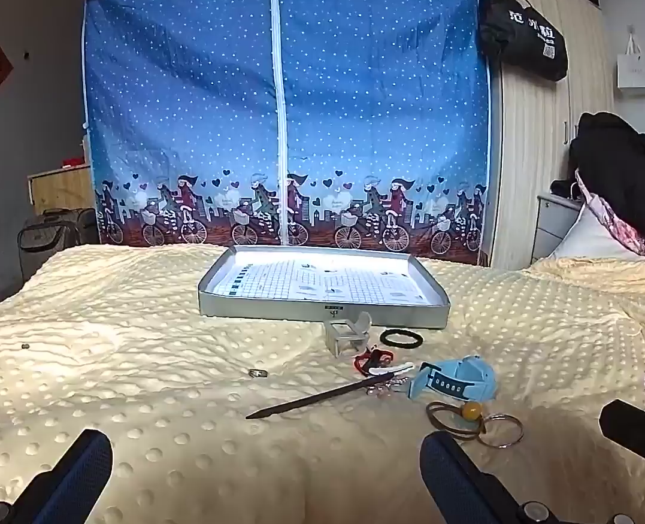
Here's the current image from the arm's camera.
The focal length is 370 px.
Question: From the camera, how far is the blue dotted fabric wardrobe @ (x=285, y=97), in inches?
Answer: 46.7

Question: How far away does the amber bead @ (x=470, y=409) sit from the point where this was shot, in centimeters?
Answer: 29.1

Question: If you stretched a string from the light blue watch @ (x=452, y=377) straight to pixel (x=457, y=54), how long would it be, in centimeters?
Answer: 129.7

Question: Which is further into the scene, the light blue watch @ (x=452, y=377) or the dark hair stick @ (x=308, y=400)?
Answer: light blue watch

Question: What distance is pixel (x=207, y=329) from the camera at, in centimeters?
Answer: 43.0

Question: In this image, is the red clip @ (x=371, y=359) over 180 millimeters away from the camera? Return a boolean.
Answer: True

